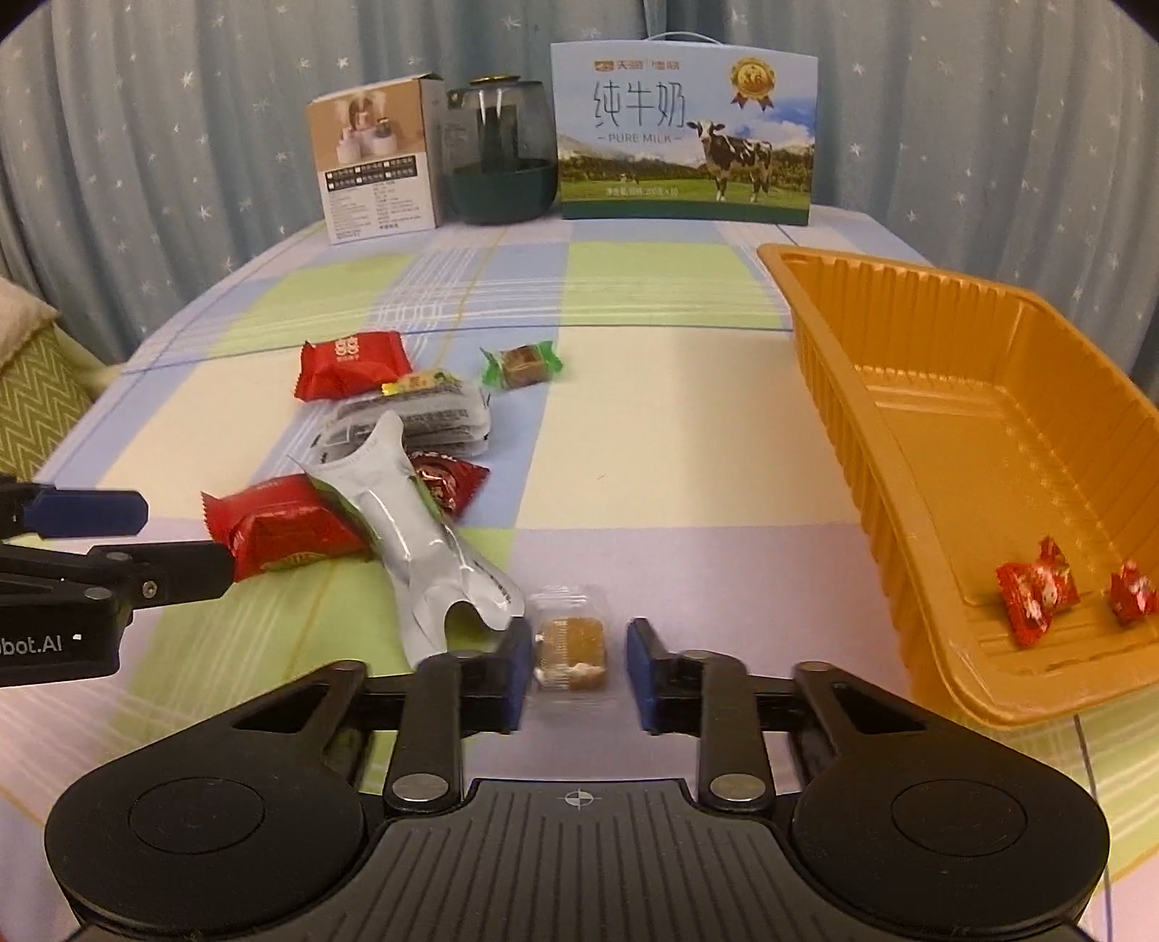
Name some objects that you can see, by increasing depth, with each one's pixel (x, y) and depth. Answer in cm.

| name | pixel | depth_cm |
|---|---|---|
| red snack packet | [1030, 618] | 14.9 |
| clear plastic snack packet | [568, 624] | 16.0 |
| red snack packet | [283, 522] | 18.7 |
| red snack packet | [453, 482] | 22.3 |
| clear plastic snack packet | [439, 411] | 24.2 |
| orange plastic bin | [968, 423] | 25.3 |
| red snack packet | [342, 367] | 28.1 |
| green wrapped candy | [525, 365] | 28.3 |
| white cardboard box | [376, 146] | 46.9 |
| glass kettle | [500, 161] | 48.5 |

